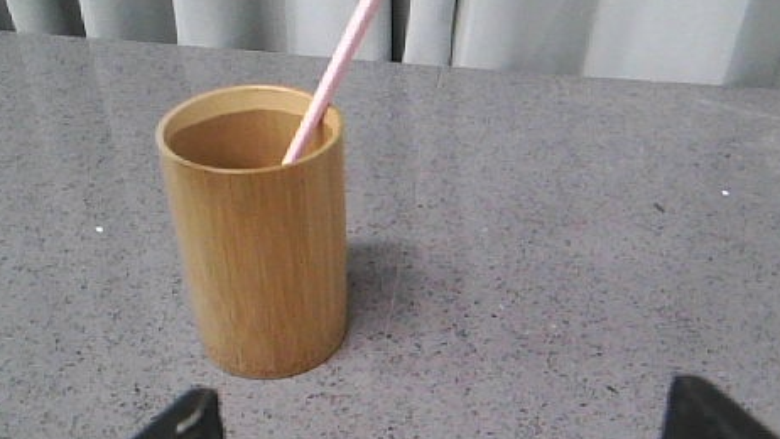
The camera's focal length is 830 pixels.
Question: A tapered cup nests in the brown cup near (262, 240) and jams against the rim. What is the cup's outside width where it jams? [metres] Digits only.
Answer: 0.07

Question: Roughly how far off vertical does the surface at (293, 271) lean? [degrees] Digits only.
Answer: 2

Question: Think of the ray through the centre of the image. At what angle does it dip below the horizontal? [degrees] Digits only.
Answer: 37

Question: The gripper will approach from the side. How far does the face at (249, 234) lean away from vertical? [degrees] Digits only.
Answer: 1

